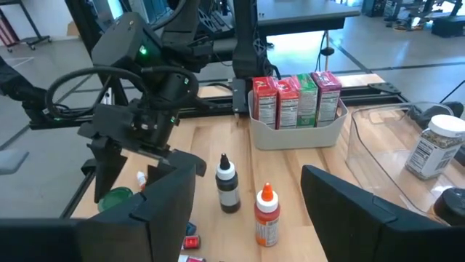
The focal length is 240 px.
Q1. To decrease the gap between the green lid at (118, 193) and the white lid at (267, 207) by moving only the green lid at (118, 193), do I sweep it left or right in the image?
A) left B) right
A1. B) right

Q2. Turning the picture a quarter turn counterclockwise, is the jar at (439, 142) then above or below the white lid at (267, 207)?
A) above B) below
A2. A) above

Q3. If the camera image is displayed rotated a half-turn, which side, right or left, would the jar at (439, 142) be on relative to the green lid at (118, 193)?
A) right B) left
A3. B) left

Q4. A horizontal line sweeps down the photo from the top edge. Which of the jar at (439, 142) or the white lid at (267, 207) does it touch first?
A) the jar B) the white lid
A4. A) the jar

